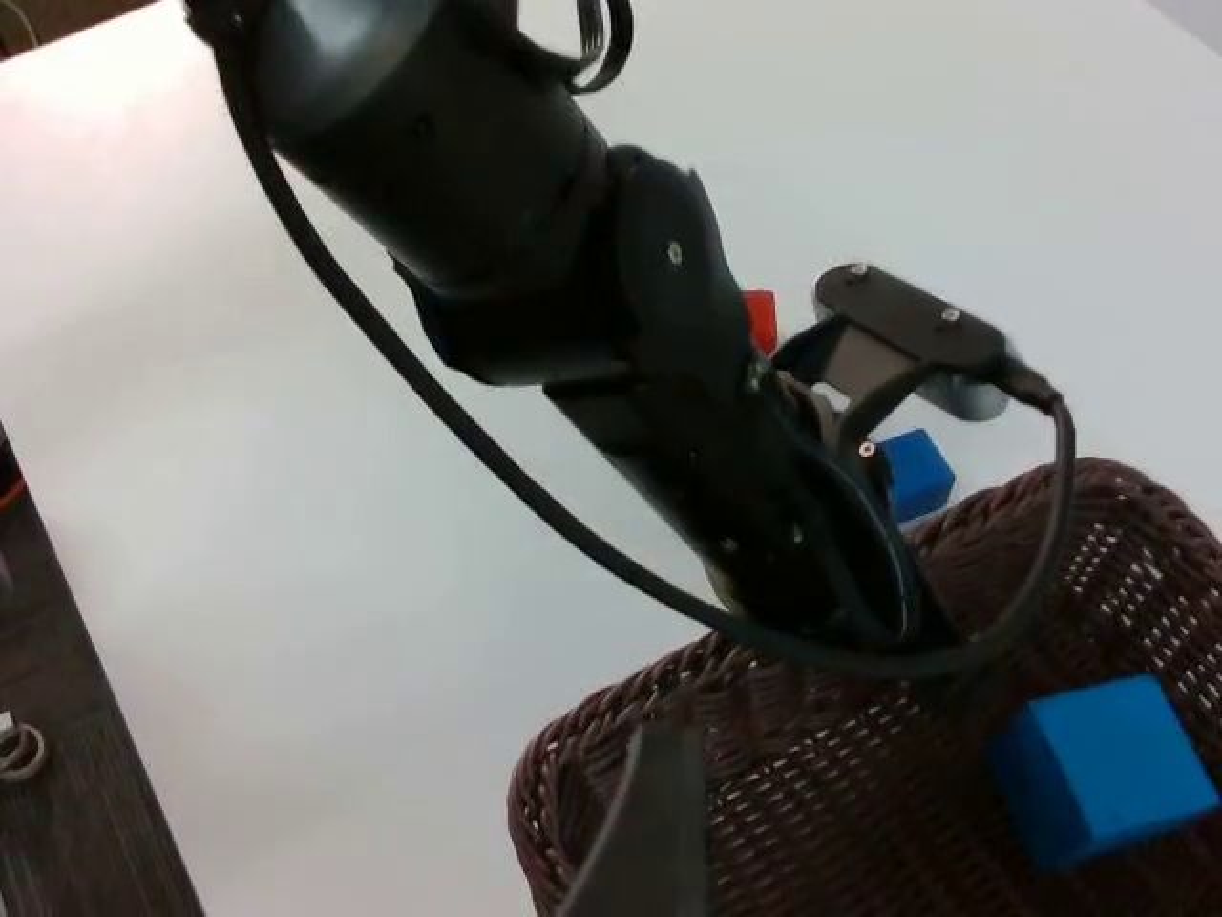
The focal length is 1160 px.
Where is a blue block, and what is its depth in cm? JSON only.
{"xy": [1106, 765], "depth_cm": 41.4}
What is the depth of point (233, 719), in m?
0.500
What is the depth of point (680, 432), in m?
0.323
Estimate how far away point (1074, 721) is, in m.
0.422
